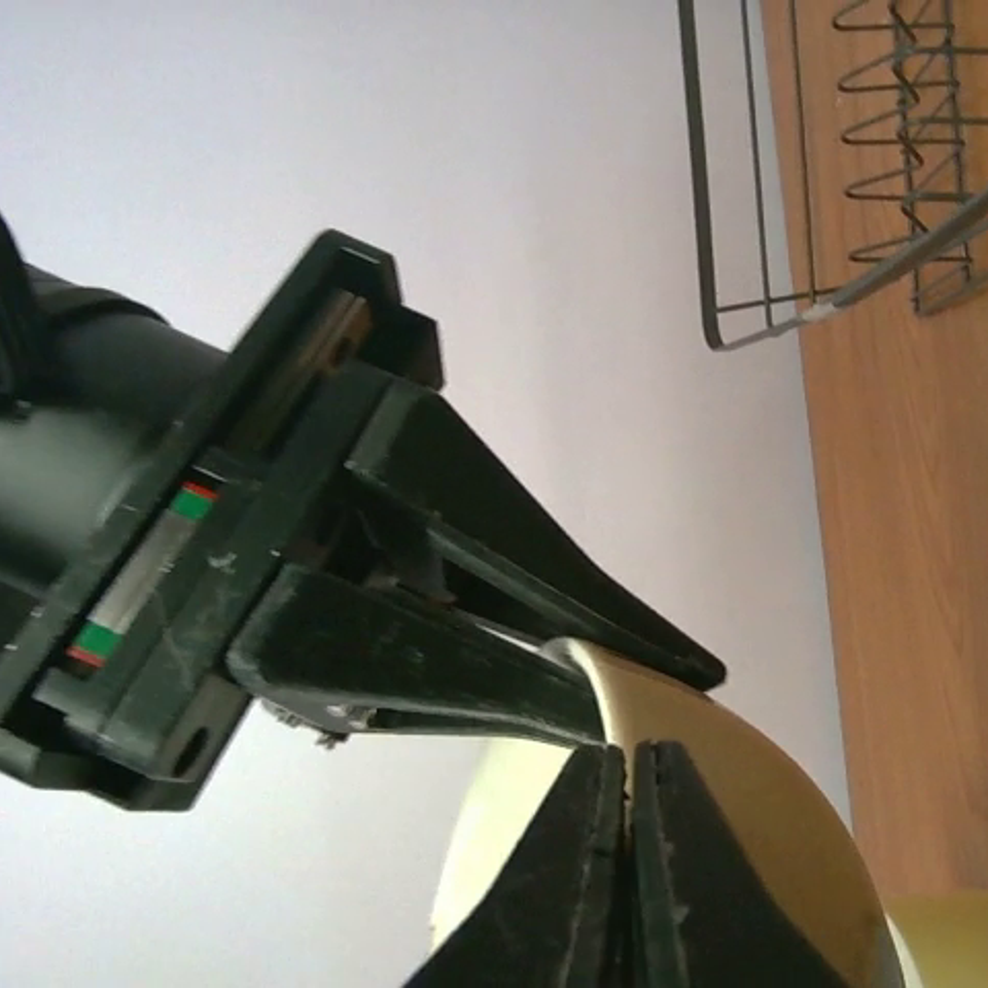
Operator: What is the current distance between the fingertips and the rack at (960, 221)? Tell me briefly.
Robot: Looks like 0.204 metres.
